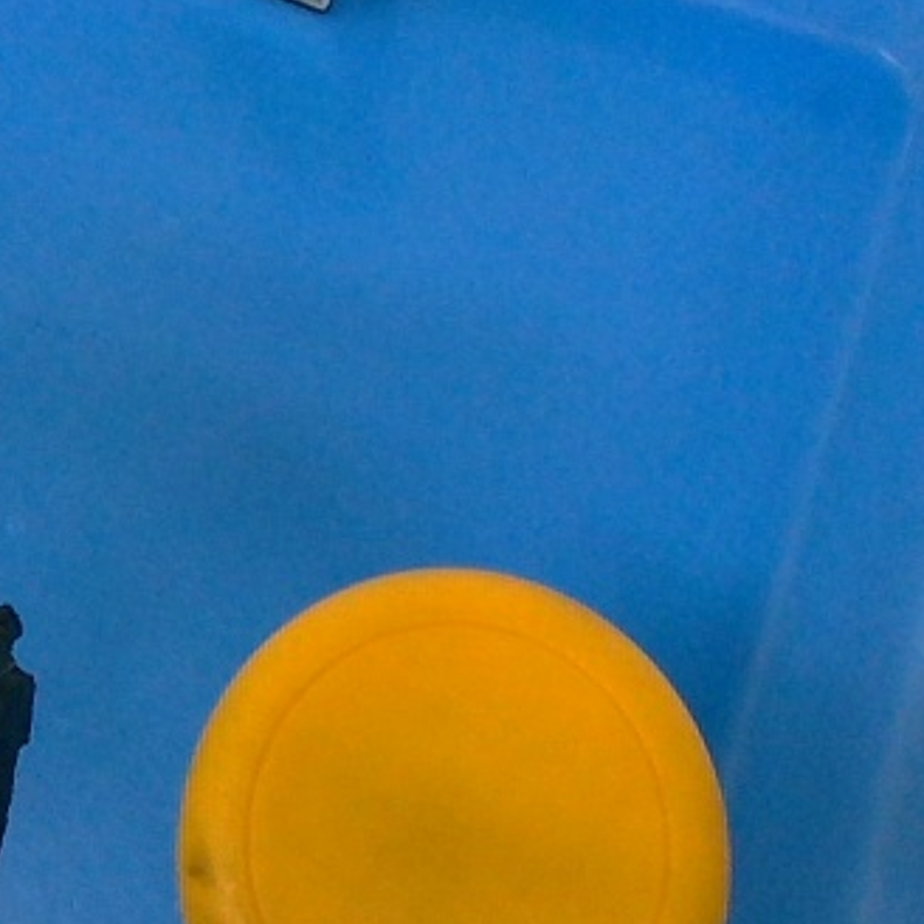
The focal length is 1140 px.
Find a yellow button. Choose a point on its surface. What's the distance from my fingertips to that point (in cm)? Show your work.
Where the fingertips would meet: at (479, 677), depth ≈ 10.1 cm
Yellow button: at (454, 821), depth ≈ 7.6 cm
Ahead = object depth - fingertip depth = 7.6 - 10.1 = -2.5 cm
Right of the fingertips ≈ -0.4 cm
Down from the fingertips ≈ 0.4 cm
Distance = √(ahead² + right² + down²) = √((-2.5)² + (-0.4)² + 0.4²) = 2.6 cm
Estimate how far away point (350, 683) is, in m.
0.080
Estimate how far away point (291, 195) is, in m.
0.189
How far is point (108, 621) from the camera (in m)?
0.157
